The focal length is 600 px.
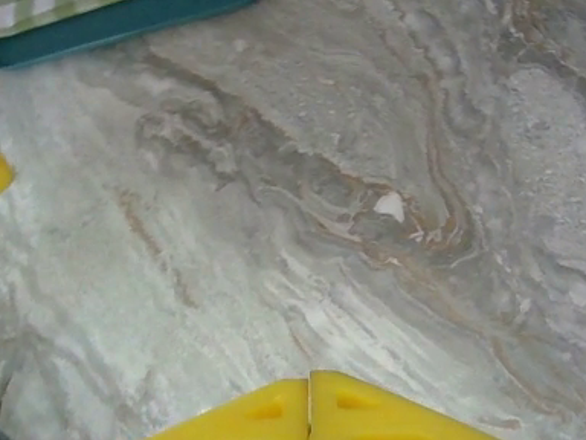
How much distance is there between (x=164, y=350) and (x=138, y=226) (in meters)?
0.099

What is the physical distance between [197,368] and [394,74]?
25.5 cm

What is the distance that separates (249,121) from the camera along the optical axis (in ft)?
1.486

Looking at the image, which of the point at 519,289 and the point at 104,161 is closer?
the point at 519,289

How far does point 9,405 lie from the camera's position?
0.503 meters

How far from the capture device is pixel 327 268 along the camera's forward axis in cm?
41.5

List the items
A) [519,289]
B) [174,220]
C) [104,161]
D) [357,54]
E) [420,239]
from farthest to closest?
[104,161] > [174,220] > [357,54] > [420,239] > [519,289]

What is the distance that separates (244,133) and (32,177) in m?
0.209

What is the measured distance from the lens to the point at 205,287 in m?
0.449

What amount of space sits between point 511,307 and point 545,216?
60 mm

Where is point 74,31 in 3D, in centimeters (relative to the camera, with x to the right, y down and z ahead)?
(-19.5, -16.8, 52.2)

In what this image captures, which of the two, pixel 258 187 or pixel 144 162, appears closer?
pixel 258 187

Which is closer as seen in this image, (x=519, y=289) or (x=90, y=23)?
(x=519, y=289)

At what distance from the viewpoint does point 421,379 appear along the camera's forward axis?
0.382 meters

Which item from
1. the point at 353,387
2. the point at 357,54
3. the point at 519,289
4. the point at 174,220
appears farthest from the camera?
the point at 174,220

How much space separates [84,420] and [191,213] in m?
0.181

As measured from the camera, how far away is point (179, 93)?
48.0 cm

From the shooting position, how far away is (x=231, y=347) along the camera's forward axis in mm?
435

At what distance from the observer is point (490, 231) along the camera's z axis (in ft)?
1.239

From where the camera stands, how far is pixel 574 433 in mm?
347

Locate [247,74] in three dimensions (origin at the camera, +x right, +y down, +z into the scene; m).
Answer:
(-0.035, -0.114, 0.458)

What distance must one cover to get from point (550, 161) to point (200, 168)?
25.1 cm

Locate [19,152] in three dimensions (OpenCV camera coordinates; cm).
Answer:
(-24.8, -6.2, 53.8)
